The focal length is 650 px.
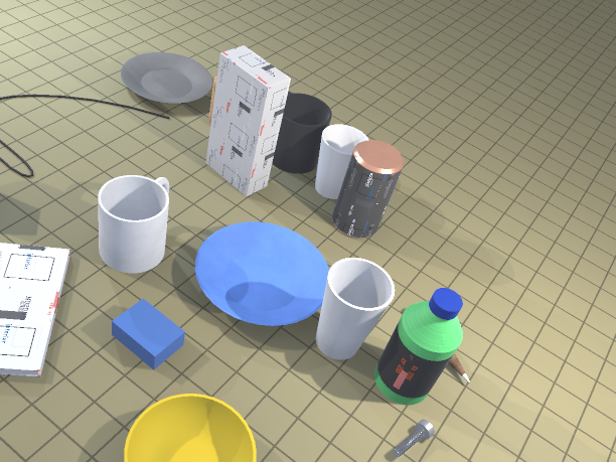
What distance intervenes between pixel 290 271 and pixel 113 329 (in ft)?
0.761

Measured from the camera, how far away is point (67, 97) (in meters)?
0.974

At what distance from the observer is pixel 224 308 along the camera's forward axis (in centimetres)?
73.2

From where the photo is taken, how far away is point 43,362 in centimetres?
65.8

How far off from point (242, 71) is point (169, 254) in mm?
241

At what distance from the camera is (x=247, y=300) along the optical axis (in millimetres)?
770

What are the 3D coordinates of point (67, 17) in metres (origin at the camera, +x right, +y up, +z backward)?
(-0.419, 0.373, -1.136)

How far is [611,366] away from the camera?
82.6cm

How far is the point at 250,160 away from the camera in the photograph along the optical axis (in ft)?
2.837

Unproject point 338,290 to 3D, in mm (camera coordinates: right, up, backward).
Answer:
(34, -67, -736)

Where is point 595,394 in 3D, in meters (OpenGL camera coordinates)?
(0.342, -0.194, -0.789)

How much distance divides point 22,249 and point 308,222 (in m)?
0.364

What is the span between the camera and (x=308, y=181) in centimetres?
95.7

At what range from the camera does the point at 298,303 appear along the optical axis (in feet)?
2.552

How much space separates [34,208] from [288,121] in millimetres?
352

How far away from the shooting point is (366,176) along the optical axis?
818 mm
